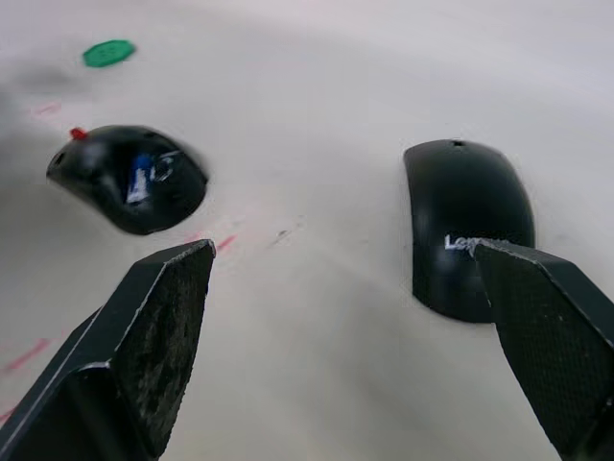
Report the point-to-point distance between the battery at (142, 178) and pixel (439, 314). [cm]
Answer:
16.9
Which is the far one, pixel (160, 315) or pixel (420, 162)?
Answer:
pixel (420, 162)
Distance from camera: which is greater, pixel (512, 306) or pixel (225, 162)?
Answer:
pixel (225, 162)
Which sits closer to the camera, the battery at (142, 178) or pixel (526, 242), in this frame?
Answer:
pixel (526, 242)
